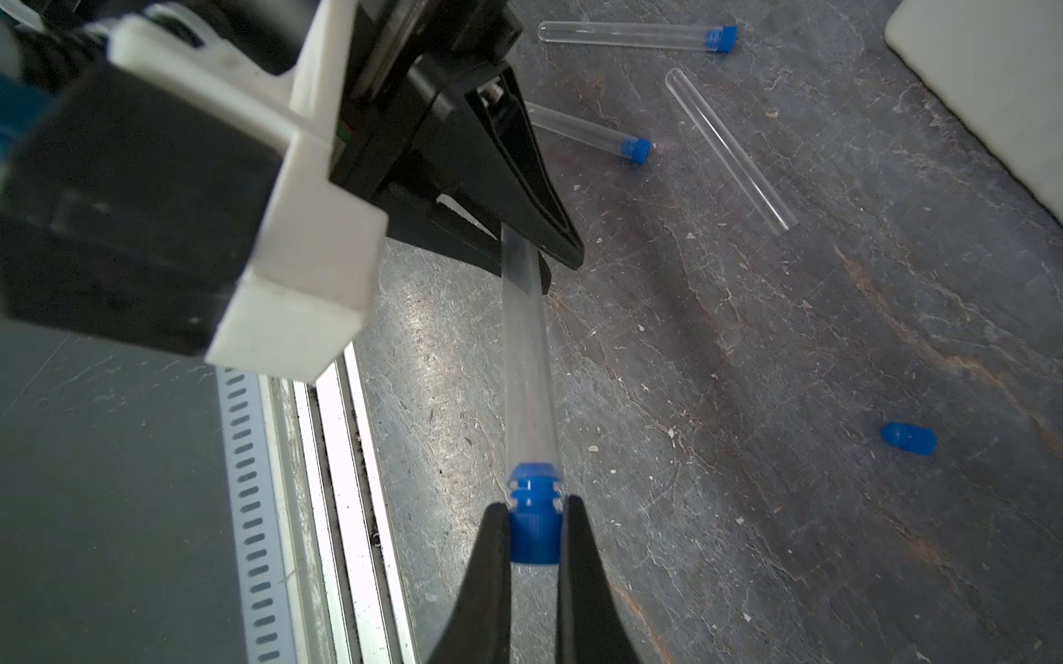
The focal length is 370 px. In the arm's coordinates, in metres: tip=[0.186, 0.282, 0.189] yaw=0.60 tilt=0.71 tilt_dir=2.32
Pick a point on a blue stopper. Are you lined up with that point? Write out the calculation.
Blue stopper: at (536, 521)
Going straight down, the gripper lands at: (525, 533)
Error right in the image ≈ 0.004 m
Error up in the image ≈ 0.006 m
Image right, in the arm's axes = (cos(yaw), sin(yaw)) = (cos(0.60), sin(0.60)) = (0.825, 0.565)
Image up, in the arm's axes = (-sin(yaw), cos(yaw)) = (-0.565, 0.825)
Move = error right · image right + error up · image up = 0.004 · (0.825, 0.565) + 0.006 · (-0.565, 0.825) = (0.000, 0.007) m
New position = tip + move = (0.186, 0.282) + (0.000, 0.007) = (0.186, 0.289) m
Distance to move = √(0.000² + 0.007²) = 0.007 m
Lined up (within 0.02 m)? 0.007 < 0.02, so yes
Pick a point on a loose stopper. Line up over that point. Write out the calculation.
Loose stopper: at (908, 439)
Going straight down, the gripper lands at: (525, 533)
Error right in the image ≈ 0.217 m
Error up in the image ≈ 0.016 m
Image right, in the arm's axes = (cos(yaw), sin(yaw)) = (cos(0.60), sin(0.60)) = (0.825, 0.565)
Image up, in the arm's axes = (-sin(yaw), cos(yaw)) = (-0.565, 0.825)
Move = error right · image right + error up · image up = 0.217 · (0.825, 0.565) + 0.016 · (-0.565, 0.825) = (0.170, 0.136) m
New position = tip + move = (0.186, 0.282) + (0.170, 0.136) = (0.356, 0.418) m
Distance to move = √(0.170² + 0.136²) = 0.218 m
Lined up already (within 0.02 m)? 0.218 ≥ 0.02, so no
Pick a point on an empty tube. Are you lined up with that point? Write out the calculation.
Empty tube: at (729, 152)
Going straight down, the gripper lands at: (525, 533)
Error right in the image ≈ 0.138 m
Error up in the image ≈ 0.216 m
Image right, in the arm's axes = (cos(yaw), sin(yaw)) = (cos(0.60), sin(0.60)) = (0.825, 0.565)
Image up, in the arm's axes = (-sin(yaw), cos(yaw)) = (-0.565, 0.825)
Move = error right · image right + error up · image up = 0.138 · (0.825, 0.565) + 0.216 · (-0.565, 0.825) = (-0.008, 0.256) m
New position = tip + move = (0.186, 0.282) + (-0.008, 0.256) = (0.178, 0.538) m
Distance to move = √((-0.008)² + 0.256²) = 0.256 m
Lined up (within 0.02 m)? 0.256 ≥ 0.02, so no
